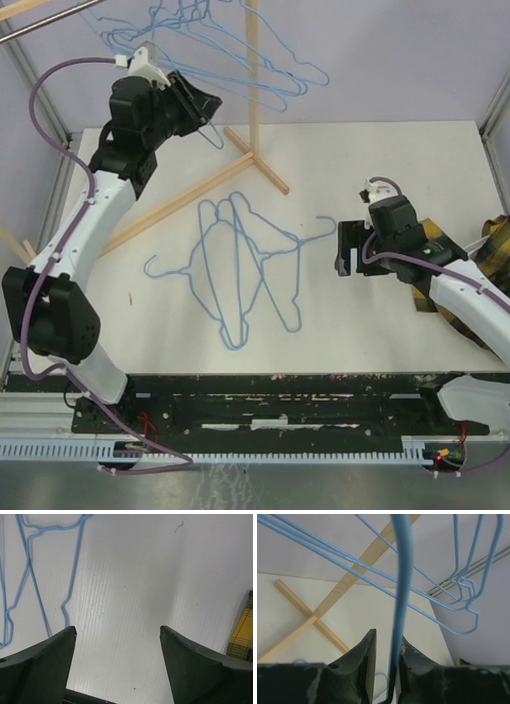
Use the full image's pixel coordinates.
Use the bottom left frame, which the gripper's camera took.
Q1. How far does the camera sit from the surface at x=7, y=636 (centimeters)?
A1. Its depth is about 31.7 cm.

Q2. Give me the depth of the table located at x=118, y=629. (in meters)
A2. The table located at x=118, y=629 sits about 0.280 m away.

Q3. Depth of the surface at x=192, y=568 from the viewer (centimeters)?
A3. About 24.6 cm from the camera.

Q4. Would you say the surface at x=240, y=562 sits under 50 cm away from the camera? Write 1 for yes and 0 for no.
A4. 1

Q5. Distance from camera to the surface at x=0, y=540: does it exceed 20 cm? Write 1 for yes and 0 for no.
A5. 1

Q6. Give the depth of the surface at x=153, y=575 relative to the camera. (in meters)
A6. It's 0.256 m away.

